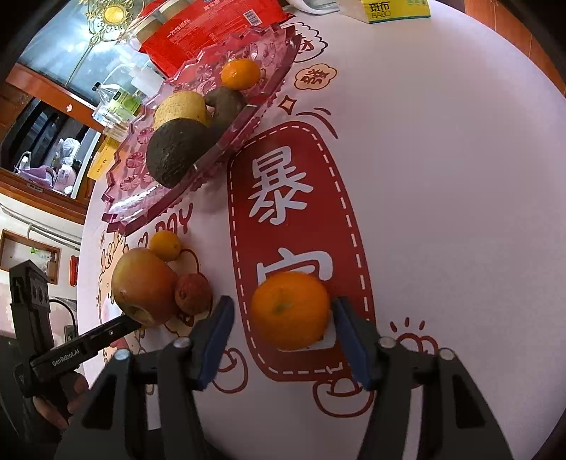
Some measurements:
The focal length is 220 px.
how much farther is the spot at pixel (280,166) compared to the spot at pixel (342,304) 7 cm
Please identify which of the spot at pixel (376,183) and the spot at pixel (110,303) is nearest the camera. the spot at pixel (376,183)
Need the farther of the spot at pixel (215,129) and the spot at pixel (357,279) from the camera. the spot at pixel (215,129)
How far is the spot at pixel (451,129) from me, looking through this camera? 11 cm
